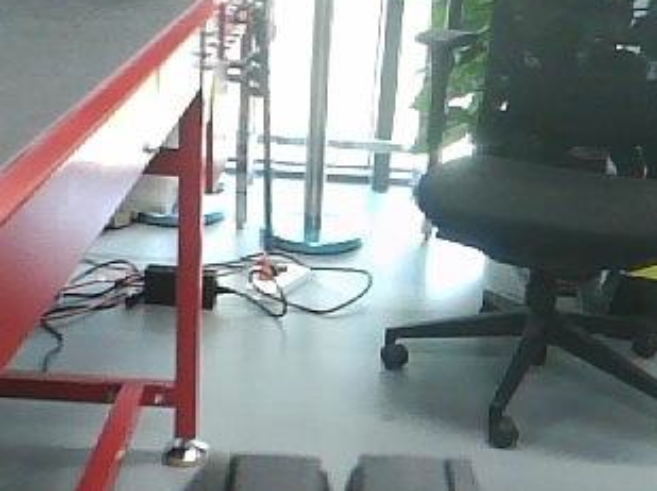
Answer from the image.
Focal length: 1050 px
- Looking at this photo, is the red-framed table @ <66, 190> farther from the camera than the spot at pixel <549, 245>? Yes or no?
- No
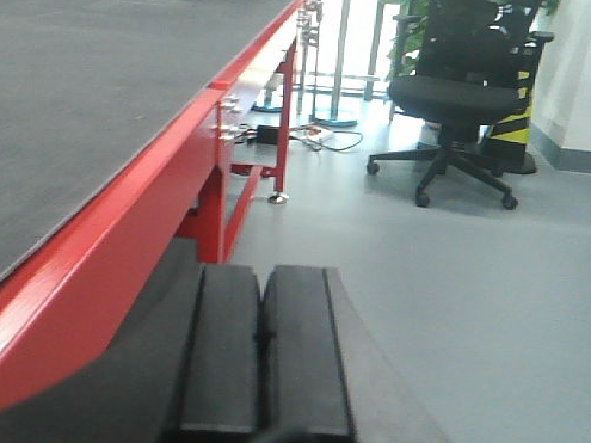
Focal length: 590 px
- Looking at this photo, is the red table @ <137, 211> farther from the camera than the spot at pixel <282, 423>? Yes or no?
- Yes
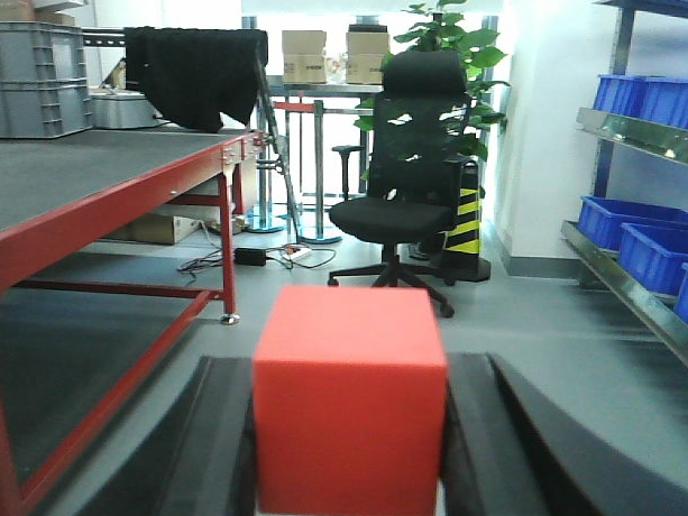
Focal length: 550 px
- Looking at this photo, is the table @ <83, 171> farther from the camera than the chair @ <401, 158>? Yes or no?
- No
